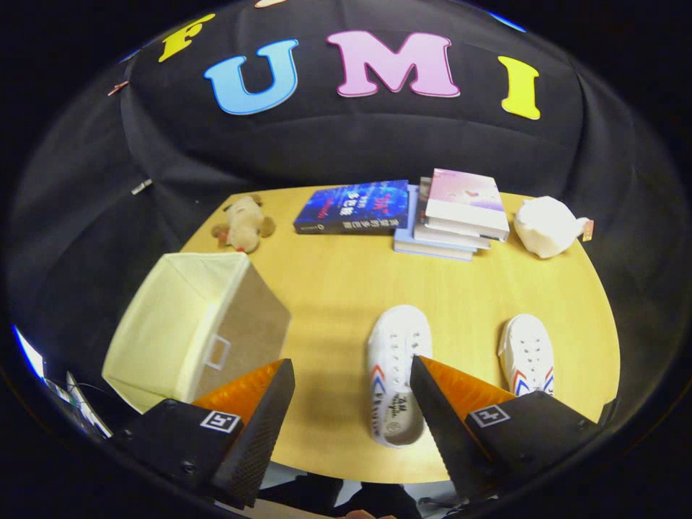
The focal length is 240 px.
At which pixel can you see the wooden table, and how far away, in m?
(339,288), 0.443 m

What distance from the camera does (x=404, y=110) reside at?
1.842ft

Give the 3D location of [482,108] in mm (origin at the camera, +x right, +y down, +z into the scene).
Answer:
(415, -548, 491)

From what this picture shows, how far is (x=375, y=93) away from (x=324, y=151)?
11.15 inches

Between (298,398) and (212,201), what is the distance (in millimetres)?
1031

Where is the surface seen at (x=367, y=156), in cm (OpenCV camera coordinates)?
(6.7, -39.0, 70.8)

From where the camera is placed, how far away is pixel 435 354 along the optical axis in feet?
1.020

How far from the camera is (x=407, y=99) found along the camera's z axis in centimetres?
52.9

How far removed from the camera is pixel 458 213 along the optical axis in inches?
16.12

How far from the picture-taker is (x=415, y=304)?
1.273 ft

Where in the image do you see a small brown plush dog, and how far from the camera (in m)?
(244, 223), 0.569 m

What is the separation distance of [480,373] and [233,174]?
42.38 inches

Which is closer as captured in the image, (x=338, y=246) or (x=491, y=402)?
(x=491, y=402)

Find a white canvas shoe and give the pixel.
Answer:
[396, 360]

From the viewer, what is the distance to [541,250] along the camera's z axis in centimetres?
38.7

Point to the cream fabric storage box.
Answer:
(195,324)

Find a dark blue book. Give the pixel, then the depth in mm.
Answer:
(354,207), 537 mm

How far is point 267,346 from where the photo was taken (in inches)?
12.76

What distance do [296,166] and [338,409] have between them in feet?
2.693

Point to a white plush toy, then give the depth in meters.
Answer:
(548,225), 0.346 meters

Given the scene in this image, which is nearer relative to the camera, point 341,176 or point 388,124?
point 388,124

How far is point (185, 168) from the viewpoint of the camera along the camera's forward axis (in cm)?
81.3

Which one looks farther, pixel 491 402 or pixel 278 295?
pixel 278 295
